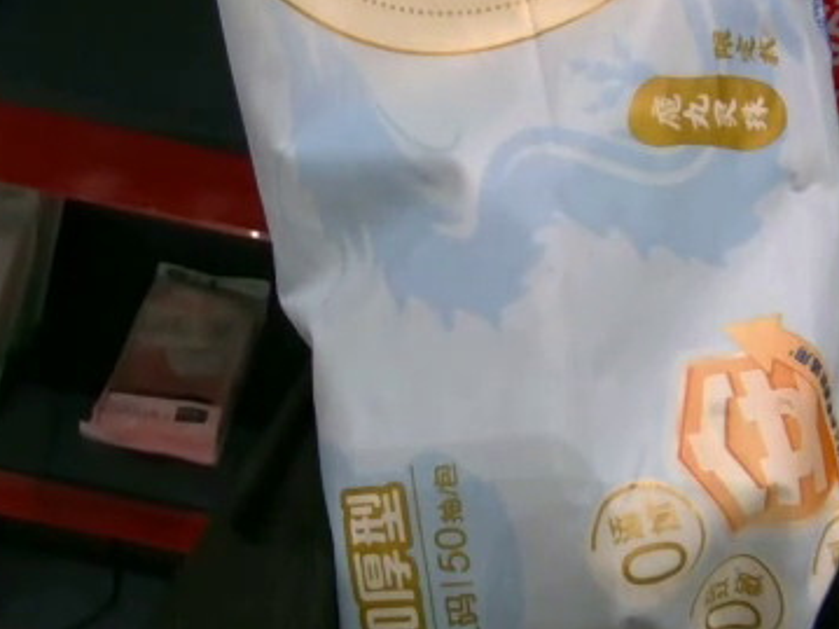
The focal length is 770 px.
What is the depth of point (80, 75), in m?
0.394
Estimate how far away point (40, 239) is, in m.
0.743
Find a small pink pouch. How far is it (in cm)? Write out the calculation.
Position in the image: (164, 403)
Edges: (126, 343), (237, 379)
Apparent size = √((237 - 126)² + (379 - 343)²) = 117 px
True size ≈ 11.5 cm
Distance from the camera = focal length × true size / apparent size = 770 × 11.5 / 117 = 75.7 cm
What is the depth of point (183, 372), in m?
0.753
